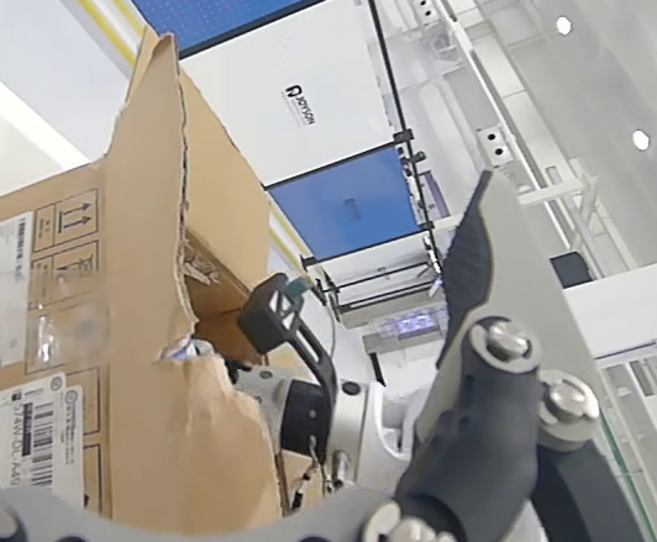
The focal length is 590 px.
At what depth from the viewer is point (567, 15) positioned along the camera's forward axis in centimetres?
878.4

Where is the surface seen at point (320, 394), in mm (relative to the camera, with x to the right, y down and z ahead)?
(-8, 94, 494)

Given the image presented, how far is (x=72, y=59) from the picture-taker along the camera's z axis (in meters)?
1.99

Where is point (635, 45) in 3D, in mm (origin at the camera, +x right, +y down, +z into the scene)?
(4096, -3031, 8364)

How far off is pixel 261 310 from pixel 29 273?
0.567 feet

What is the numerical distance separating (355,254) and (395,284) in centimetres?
80.8

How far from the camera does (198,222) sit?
493 millimetres

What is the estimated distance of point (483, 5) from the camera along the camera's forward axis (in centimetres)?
887.7

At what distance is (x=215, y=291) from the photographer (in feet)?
1.91

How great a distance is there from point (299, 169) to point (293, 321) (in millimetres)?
3600

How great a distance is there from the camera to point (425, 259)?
19.608ft

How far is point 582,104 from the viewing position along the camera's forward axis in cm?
880.0

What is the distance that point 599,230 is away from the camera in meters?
8.48

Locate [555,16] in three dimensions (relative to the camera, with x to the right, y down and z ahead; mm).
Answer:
(3317, -3707, 8878)

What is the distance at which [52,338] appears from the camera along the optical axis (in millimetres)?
304

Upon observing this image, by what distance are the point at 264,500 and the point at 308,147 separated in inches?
143.36
